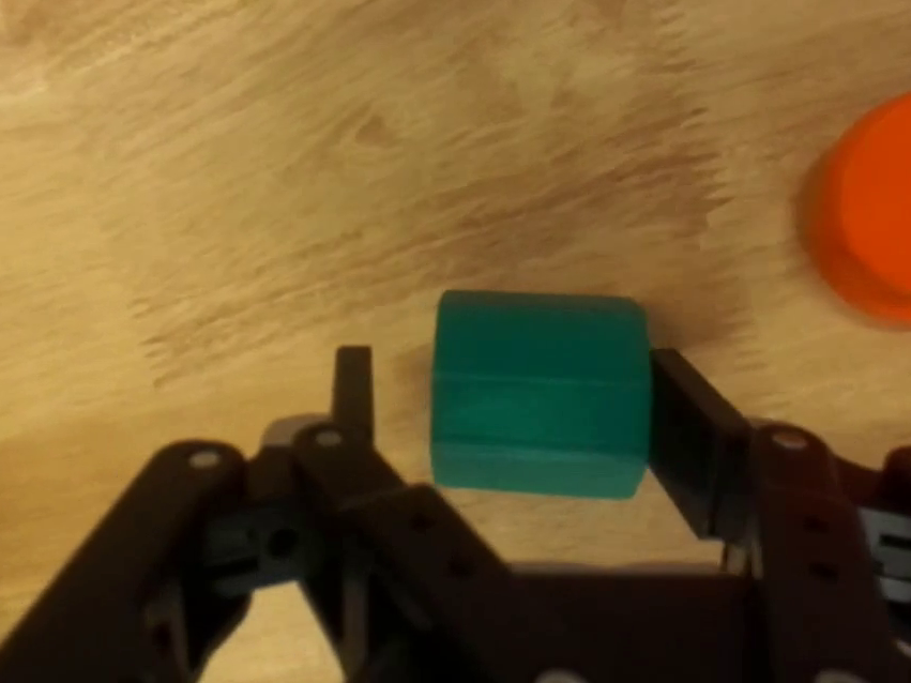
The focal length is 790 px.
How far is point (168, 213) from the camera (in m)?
0.184
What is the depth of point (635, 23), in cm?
16.0
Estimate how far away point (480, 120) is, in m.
0.168
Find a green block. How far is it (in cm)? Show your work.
Position in the image: (540, 395)
Endpoints: (432, 390), (651, 399)
Span in pixels = √((651 - 432)² + (399 - 390)²) = 219 px
True span ≈ 3.8 cm
Depth = focal length · true span / span in pixels = 790 · 3.8 / 219 = 13.7 cm
